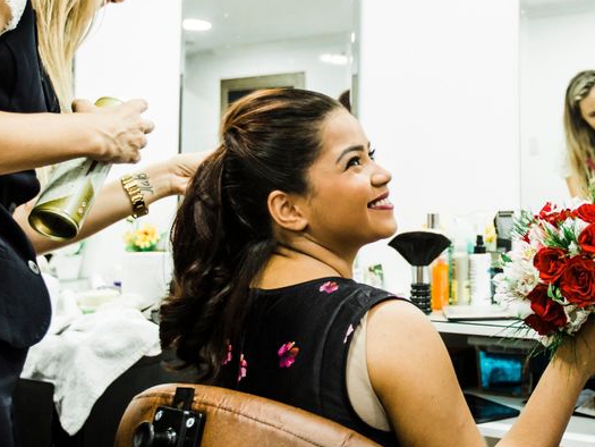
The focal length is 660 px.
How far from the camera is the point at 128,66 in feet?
10.1

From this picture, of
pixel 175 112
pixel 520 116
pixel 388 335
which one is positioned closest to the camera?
pixel 388 335

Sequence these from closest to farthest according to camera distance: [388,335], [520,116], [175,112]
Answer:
1. [388,335]
2. [520,116]
3. [175,112]

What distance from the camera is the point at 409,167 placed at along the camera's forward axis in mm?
2572

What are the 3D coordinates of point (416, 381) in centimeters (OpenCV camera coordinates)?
(17, 22, 93)

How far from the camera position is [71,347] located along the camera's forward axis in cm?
193

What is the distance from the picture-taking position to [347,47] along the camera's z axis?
2.64 meters

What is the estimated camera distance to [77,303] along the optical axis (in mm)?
2450

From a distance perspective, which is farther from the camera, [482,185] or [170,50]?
[170,50]

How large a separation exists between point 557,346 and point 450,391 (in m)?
0.31

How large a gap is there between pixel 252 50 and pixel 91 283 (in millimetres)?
1286

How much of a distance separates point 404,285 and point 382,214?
1.35m

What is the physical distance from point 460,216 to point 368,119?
0.52 m

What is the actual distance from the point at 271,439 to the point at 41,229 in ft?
2.00

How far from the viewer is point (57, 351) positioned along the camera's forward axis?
194 cm

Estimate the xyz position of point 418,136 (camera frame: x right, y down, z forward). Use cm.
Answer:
(47, -33, 256)

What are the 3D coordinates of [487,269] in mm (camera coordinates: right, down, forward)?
(616, 149, 2163)

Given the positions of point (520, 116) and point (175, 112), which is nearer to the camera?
point (520, 116)

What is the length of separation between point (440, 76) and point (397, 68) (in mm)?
170

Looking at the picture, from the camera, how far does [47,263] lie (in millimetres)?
2780

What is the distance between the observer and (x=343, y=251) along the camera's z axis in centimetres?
123

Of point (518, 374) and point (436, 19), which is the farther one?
point (436, 19)

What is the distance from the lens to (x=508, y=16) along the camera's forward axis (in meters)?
2.46
